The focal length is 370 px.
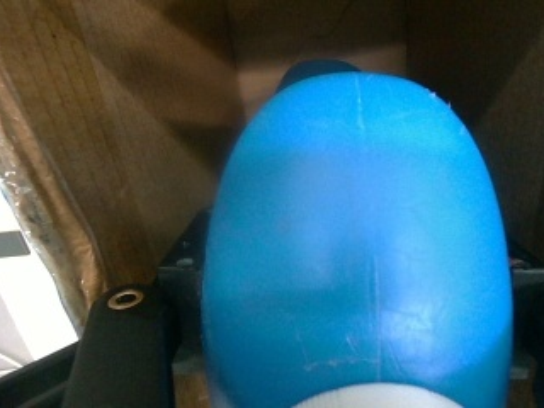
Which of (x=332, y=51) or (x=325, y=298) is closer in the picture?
(x=325, y=298)

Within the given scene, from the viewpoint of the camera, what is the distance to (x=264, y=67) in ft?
0.66

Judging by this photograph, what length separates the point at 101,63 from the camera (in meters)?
0.08

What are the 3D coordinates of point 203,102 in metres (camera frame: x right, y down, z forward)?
(-0.027, -0.040, 0.147)

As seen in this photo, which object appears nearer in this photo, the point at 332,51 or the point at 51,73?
the point at 51,73

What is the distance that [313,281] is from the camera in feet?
0.22

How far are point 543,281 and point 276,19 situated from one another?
17.3 centimetres

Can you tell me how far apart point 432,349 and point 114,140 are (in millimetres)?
78

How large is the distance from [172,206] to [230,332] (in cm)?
4.0

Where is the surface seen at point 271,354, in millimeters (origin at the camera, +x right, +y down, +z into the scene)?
(0, 27, 66)

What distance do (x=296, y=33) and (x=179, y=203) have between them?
0.13 metres

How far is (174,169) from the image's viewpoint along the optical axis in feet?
0.38

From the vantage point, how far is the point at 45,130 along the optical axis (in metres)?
0.07

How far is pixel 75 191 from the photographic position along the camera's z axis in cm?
7.1

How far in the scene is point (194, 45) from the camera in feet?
0.47

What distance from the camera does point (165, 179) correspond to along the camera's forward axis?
110mm

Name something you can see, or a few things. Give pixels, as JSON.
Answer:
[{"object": "bottle", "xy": [356, 237]}]

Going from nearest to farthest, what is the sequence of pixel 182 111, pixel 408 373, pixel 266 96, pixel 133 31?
pixel 408 373, pixel 133 31, pixel 182 111, pixel 266 96
